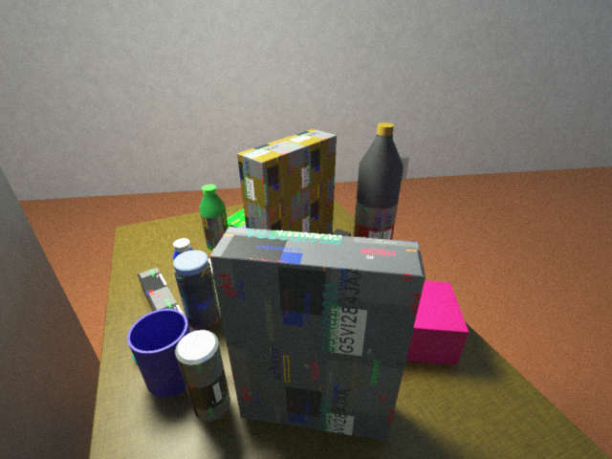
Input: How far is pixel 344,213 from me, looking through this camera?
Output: about 38.9 inches
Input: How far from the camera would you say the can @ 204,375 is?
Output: about 16.8 inches
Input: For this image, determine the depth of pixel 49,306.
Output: about 33.9 inches
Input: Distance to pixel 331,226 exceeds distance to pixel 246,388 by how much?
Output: about 11.6 inches
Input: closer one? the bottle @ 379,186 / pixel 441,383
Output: pixel 441,383
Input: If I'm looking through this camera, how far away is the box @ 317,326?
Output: about 14.3 inches
